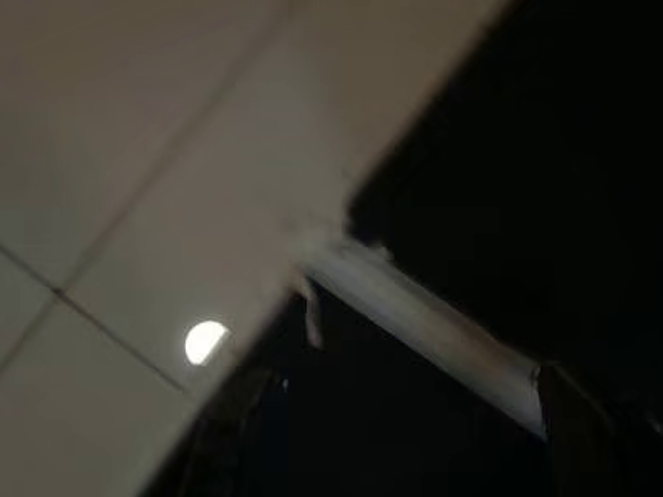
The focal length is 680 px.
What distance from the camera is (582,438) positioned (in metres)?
0.090

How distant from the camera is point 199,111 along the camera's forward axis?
0.792 metres

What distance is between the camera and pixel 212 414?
0.093 meters

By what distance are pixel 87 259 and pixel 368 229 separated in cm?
34.4

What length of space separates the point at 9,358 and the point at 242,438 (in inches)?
30.65

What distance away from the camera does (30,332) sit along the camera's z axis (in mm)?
779

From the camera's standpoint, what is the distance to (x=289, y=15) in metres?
0.796

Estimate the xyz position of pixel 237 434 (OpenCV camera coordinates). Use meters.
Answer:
(-0.012, 0.024, 0.087)

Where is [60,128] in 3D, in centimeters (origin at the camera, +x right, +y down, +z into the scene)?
(-31.9, -14.1, 81.2)

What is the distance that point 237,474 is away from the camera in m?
0.081

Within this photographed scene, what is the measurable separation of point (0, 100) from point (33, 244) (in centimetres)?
17.8

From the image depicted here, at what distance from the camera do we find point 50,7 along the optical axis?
838 millimetres

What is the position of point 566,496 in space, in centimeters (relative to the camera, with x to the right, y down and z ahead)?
(3.4, 3.5, 9.3)

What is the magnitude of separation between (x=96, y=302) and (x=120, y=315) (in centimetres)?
3.3

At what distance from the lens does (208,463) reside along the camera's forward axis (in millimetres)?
83

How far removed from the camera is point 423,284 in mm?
656
